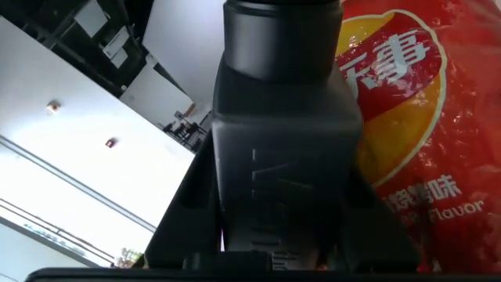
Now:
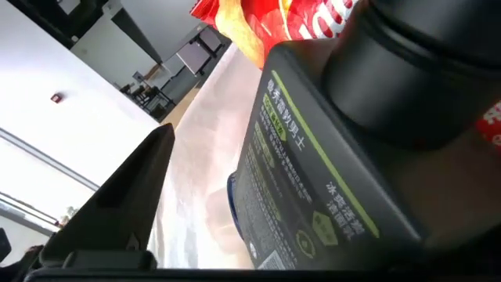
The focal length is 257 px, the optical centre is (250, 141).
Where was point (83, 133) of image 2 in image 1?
[132, 173]
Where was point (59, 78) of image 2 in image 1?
[112, 125]
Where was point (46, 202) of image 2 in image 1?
[103, 240]
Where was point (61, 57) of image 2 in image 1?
[113, 106]
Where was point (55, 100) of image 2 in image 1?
[109, 145]
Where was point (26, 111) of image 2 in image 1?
[85, 157]
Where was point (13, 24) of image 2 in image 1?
[76, 84]
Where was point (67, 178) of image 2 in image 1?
[120, 216]
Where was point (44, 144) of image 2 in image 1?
[100, 185]
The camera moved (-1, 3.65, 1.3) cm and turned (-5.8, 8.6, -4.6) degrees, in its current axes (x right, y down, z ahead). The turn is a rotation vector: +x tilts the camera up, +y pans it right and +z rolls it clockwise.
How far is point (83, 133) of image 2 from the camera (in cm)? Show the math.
In image 1: (132, 173)
Lens distortion: small
Corrected for the turn = (132, 173) rotated by (5.8, -8.6, 4.6) degrees = (81, 136)
Parallax in y = 136 - 133 = 3 px, too small to triangulate
Depth by eye ≈ 256.0 cm
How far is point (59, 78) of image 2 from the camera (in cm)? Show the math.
In image 1: (112, 125)
Lens distortion: small
Corrected for the turn = (112, 125) rotated by (5.8, -8.6, 4.6) degrees = (58, 82)
Parallax in y = 82 - 78 = 4 px, too small to triangulate
Depth by eye ≈ 243.3 cm
